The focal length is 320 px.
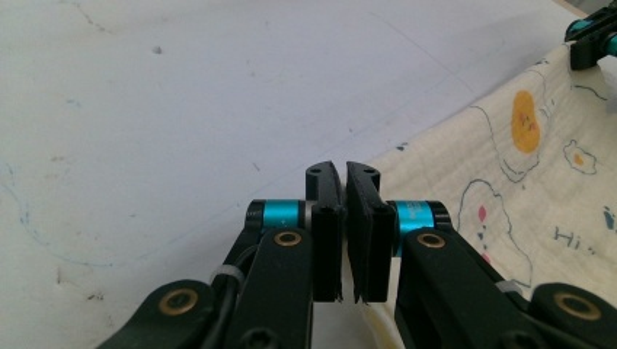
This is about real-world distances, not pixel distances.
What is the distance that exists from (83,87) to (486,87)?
0.930ft

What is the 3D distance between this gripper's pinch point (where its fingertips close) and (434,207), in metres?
0.04

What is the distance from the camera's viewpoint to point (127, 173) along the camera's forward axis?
14.2 cm

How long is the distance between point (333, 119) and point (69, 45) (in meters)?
0.16

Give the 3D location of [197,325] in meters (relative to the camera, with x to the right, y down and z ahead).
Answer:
(-0.018, 0.024, 0.051)

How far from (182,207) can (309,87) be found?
11.2cm

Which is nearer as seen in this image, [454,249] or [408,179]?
[454,249]

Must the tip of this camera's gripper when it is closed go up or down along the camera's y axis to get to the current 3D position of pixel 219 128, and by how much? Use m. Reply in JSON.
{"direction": "up", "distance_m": 0.032}

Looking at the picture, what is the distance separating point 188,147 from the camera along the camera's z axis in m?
0.16

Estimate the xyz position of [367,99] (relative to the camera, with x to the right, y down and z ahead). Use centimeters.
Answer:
(4.0, -5.1, 21.3)

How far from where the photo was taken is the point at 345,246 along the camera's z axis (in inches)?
3.86

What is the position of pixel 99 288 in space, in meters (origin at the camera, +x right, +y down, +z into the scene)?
(-0.076, 0.042, 0.114)

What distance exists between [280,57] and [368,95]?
0.07 m

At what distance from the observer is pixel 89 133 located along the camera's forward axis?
0.488 ft

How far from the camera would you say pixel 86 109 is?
0.511ft

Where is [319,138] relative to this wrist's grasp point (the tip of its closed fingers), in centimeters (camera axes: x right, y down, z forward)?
(-0.3, -2.8, 6.9)

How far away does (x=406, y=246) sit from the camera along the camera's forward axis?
0.07 metres

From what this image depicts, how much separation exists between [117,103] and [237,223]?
91mm

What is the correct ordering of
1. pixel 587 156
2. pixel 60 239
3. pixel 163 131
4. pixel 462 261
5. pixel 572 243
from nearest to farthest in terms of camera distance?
pixel 462 261 → pixel 60 239 → pixel 163 131 → pixel 572 243 → pixel 587 156

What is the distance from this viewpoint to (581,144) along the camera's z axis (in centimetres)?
24.6

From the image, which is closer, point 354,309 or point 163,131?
point 354,309

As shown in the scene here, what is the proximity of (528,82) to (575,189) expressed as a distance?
0.08 metres

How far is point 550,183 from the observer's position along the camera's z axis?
216 mm

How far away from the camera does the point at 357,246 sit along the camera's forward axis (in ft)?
0.29

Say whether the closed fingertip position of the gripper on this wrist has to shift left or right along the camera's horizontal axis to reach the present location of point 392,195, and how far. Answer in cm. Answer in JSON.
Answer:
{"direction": "right", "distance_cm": 3.2}

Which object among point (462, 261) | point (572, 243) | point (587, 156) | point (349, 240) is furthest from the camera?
point (587, 156)

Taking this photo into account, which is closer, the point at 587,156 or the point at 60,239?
the point at 60,239
